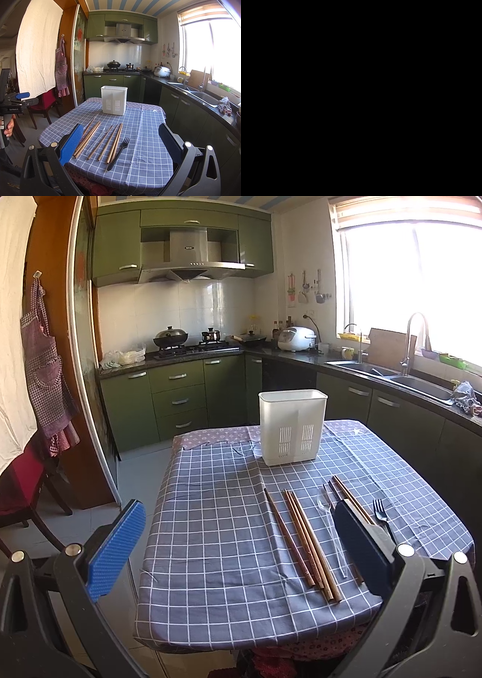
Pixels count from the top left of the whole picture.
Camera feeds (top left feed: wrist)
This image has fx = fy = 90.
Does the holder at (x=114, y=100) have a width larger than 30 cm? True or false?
False.
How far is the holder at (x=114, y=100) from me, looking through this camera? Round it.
I'd say 20 in.
